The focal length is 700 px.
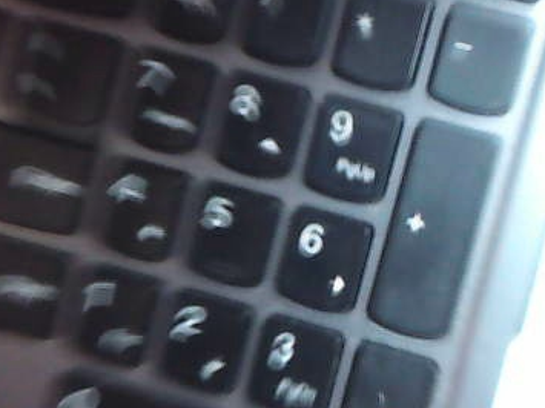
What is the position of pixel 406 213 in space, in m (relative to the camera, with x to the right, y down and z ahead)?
(0.022, 0.002, 0.112)

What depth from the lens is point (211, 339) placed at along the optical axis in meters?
0.119

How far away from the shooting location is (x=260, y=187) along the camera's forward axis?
11.6 cm

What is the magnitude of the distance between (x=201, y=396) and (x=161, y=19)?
0.208 feet

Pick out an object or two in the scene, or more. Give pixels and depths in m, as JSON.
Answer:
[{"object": "keypad", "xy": [270, 195], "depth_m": 0.116}]

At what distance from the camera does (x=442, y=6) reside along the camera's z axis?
0.355 feet

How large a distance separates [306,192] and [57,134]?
0.043m

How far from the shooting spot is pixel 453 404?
0.114 m

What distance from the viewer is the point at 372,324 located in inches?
4.55

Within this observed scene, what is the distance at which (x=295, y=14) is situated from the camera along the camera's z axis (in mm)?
111

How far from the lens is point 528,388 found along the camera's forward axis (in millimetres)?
125

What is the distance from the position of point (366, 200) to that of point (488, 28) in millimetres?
33

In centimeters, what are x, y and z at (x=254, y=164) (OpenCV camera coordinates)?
(-0.3, -0.6, 11.5)

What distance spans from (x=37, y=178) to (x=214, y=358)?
4.3 centimetres

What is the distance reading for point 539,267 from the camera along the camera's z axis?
0.111m
